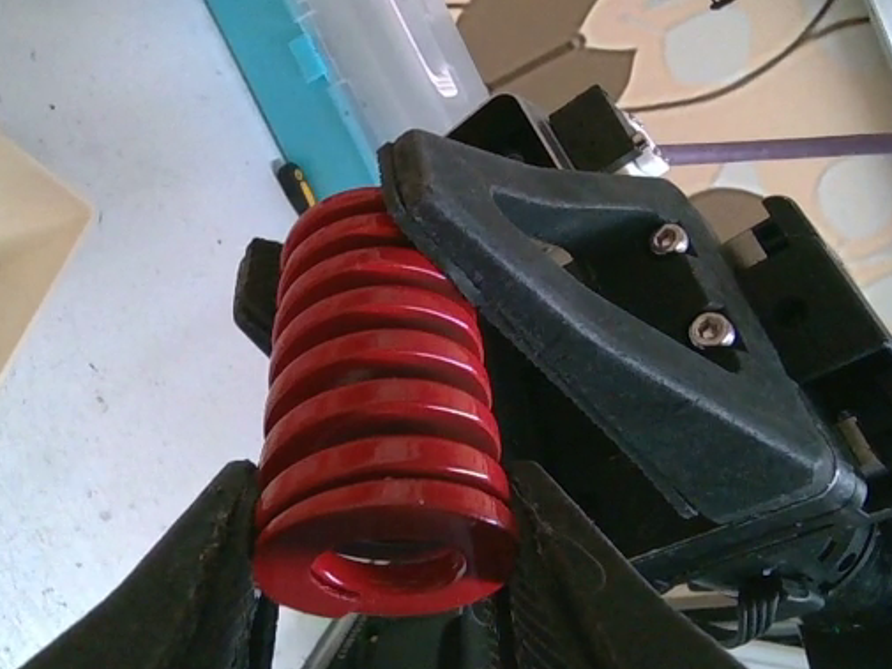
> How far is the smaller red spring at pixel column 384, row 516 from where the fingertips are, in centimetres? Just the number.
2.4
